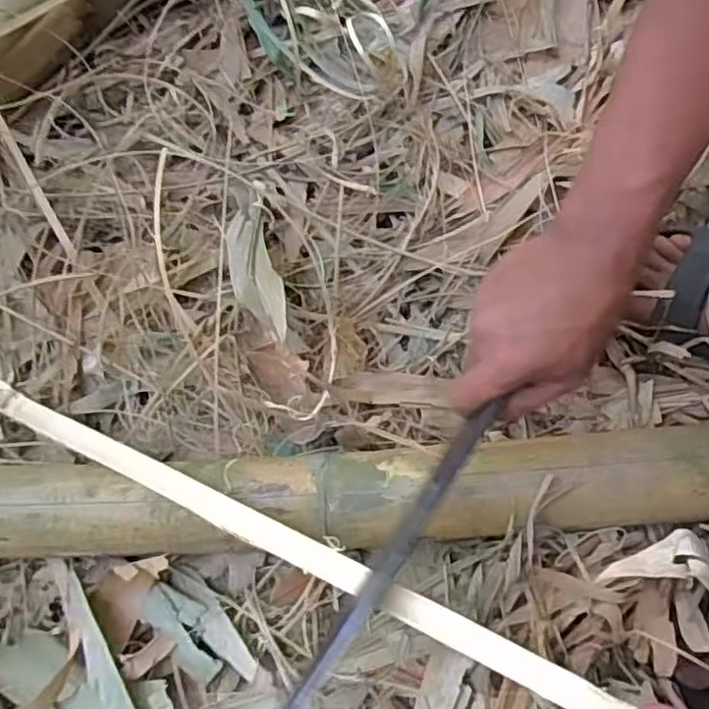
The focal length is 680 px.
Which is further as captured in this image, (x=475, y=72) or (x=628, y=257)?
(x=475, y=72)

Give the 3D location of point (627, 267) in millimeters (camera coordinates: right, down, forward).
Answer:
(151, -48, 356)

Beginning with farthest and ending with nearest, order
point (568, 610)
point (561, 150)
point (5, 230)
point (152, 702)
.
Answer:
point (5, 230)
point (561, 150)
point (152, 702)
point (568, 610)

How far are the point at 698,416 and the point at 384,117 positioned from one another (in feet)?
1.202

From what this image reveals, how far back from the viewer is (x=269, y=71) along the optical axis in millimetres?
614

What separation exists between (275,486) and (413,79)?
0.356 m

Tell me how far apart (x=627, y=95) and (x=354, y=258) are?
0.266 m

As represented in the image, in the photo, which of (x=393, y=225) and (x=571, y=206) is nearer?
(x=571, y=206)

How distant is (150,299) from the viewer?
562 mm

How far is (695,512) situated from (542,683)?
0.167 m

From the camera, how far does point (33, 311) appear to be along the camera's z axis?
22.77 inches

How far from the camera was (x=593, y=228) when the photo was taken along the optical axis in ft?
1.200

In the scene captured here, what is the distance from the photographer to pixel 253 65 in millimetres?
619

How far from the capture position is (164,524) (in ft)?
1.539

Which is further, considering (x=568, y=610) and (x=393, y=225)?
(x=393, y=225)

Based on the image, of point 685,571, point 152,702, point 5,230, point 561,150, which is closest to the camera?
point 685,571

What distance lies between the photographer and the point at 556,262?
37.6cm

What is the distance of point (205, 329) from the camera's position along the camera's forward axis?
0.542 metres

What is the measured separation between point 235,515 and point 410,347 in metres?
0.194

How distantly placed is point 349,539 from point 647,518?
0.653 feet

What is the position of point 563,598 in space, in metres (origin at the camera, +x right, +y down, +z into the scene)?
(0.133, 0.155, 0.418)

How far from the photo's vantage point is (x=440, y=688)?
422mm

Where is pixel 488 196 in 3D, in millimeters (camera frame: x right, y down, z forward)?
(111, -130, 543)
